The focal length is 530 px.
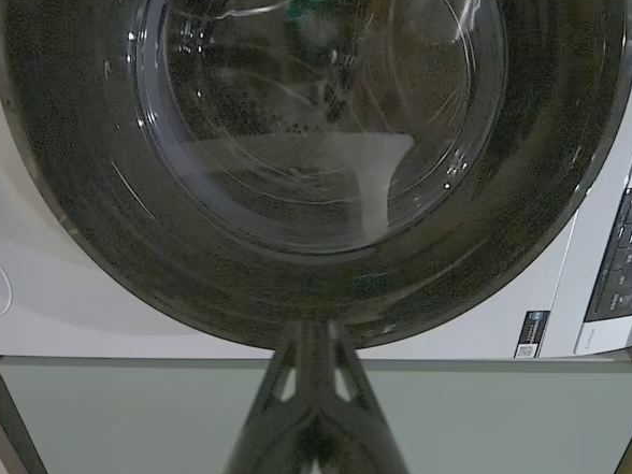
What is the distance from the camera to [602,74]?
38.4 cm

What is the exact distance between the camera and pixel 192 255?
47.3 centimetres

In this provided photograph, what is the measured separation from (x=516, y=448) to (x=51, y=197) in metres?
0.574

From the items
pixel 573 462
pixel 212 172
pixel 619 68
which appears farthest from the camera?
pixel 573 462

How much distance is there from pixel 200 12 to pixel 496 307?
38.1 centimetres

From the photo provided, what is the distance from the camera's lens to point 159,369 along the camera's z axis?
58.2cm

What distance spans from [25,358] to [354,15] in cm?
51.4

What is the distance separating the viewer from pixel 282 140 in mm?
466

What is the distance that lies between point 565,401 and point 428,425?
0.511 feet

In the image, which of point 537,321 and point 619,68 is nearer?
point 619,68

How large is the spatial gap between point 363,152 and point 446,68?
95mm

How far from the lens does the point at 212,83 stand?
0.451 m

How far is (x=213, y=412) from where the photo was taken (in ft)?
2.011

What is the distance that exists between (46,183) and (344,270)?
0.264m

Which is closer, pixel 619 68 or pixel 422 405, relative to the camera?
pixel 619 68

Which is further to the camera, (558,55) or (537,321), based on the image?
(537,321)

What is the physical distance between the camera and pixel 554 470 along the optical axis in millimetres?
641

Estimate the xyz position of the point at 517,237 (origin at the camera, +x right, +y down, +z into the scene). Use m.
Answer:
(0.170, 0.000, 0.444)

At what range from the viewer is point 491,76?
0.424 metres

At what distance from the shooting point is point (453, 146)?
447 mm

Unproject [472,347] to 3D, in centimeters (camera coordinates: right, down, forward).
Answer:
(16.1, 11.5, 54.1)

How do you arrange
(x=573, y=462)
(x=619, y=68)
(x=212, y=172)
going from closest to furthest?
1. (x=619, y=68)
2. (x=212, y=172)
3. (x=573, y=462)

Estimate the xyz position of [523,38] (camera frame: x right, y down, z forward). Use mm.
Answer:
(157, -150, 401)
